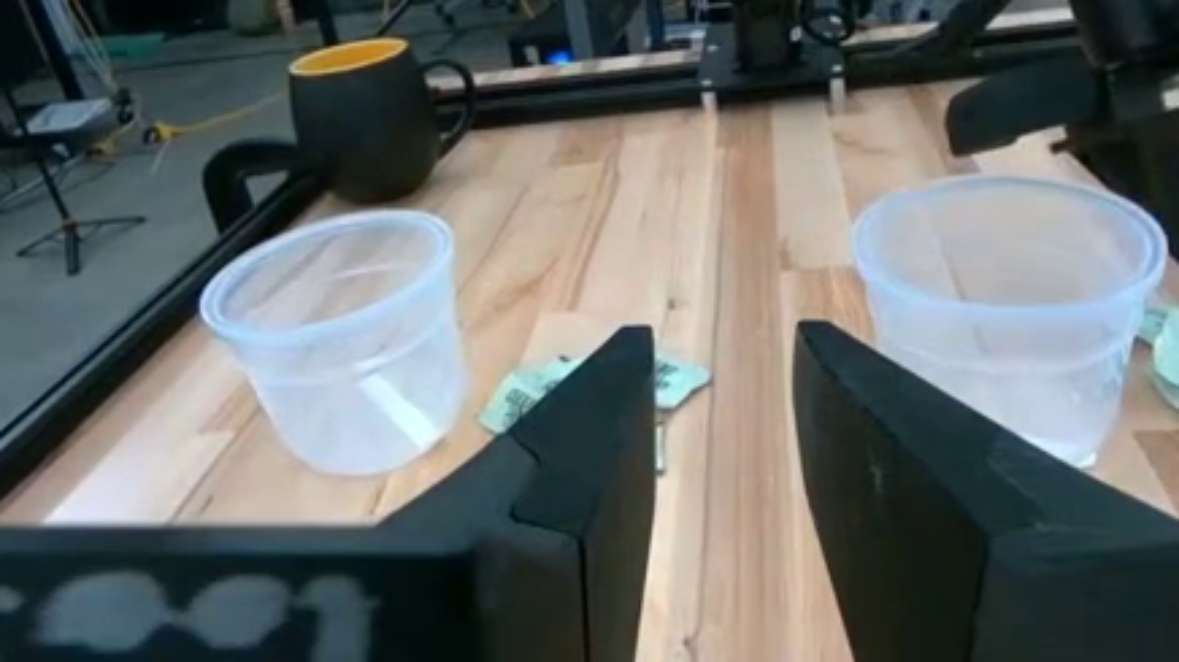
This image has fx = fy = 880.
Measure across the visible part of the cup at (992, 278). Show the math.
True size: about 9.7 cm
Edges: (864, 214), (1130, 347)
Size in pixels = sqrt((1130 - 864)^2 + (347 - 214)^2) = 297 px
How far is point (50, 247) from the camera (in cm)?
315.6
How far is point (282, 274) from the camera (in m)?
0.39
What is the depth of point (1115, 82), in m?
0.35
